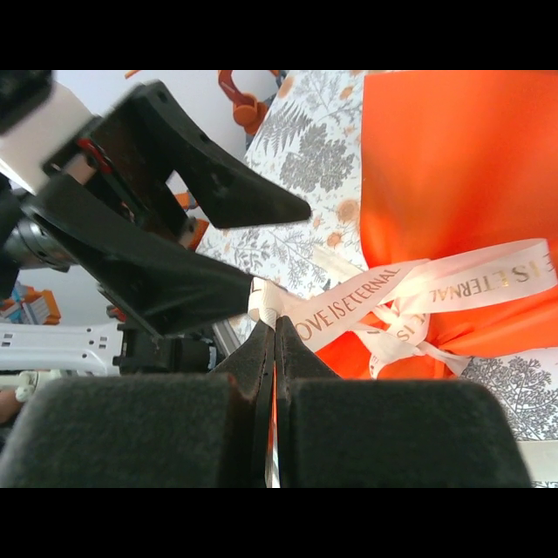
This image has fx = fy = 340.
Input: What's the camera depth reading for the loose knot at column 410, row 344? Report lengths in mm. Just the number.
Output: 252
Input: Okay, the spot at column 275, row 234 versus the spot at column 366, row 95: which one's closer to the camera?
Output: spot at column 366, row 95
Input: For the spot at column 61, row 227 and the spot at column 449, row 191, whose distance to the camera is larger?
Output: spot at column 449, row 191
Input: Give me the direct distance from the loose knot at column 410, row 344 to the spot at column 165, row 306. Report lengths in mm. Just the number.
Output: 175
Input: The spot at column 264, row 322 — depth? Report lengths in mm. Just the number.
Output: 130
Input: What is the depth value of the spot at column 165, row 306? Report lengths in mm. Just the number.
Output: 183
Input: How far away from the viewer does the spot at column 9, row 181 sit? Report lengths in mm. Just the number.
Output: 197
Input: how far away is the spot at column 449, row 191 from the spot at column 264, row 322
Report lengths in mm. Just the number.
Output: 186
